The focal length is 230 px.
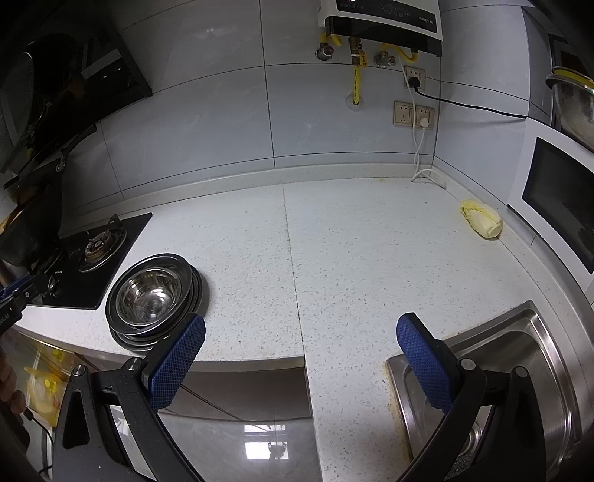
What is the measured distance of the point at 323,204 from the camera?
59.3cm

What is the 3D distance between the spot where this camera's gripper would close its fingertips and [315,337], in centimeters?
19.6

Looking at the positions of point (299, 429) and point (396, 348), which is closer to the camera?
point (396, 348)

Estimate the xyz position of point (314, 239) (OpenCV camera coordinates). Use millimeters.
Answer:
(32, -22, 475)

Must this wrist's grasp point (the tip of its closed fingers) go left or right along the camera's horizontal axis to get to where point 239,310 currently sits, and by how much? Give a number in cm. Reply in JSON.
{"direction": "left", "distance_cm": 9.5}

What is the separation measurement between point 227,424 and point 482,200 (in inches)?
51.77

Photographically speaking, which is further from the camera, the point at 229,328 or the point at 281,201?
the point at 281,201

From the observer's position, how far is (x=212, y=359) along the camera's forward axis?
0.916 feet

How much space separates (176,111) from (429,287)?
788 mm

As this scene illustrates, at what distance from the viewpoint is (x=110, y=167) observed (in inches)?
22.46

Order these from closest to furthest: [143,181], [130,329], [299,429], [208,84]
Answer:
[130,329]
[208,84]
[143,181]
[299,429]

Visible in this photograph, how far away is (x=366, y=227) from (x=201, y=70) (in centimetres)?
63.4

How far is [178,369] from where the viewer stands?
0.260 ft

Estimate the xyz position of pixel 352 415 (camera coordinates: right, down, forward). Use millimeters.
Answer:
(64, 196, 212)

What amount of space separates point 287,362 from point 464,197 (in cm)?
68.7

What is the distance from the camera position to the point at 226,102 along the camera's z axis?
0.535m

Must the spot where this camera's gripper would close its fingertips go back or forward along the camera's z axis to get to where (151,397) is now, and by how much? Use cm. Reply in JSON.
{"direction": "back", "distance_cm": 7.3}

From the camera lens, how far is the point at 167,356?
0.074 m

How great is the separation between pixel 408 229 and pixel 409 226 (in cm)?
1.3

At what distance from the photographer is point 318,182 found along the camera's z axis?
705 mm

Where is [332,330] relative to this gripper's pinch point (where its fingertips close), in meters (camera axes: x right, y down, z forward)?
(0.048, 0.078, 0.181)

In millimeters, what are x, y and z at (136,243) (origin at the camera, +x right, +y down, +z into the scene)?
(-450, -18, 517)

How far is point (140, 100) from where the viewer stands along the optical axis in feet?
1.508

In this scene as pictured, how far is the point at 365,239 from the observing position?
18.41 inches

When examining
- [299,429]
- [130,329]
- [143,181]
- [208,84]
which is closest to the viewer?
[130,329]

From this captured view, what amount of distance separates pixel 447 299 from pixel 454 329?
62mm

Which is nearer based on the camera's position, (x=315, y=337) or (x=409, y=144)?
(x=315, y=337)
